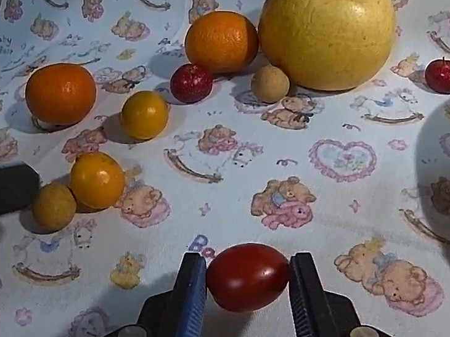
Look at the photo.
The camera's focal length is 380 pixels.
Query: A person facing toward the camera: which side of the small yellow-orange fruit at x=144, y=114 is the red cherry tomato at x=248, y=276 on for them, left or right? Return JSON.
Result: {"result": "left"}
Query: Is it wrong to say the red cherry tomato at x=248, y=276 isn't to the left of the small yellow-orange fruit at x=144, y=114? Return JSON.
Result: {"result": "no"}
Query: If this photo were flipped upside down, would the red cherry tomato at x=248, y=276 appear above the tan ball? Return JSON.
Result: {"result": "yes"}
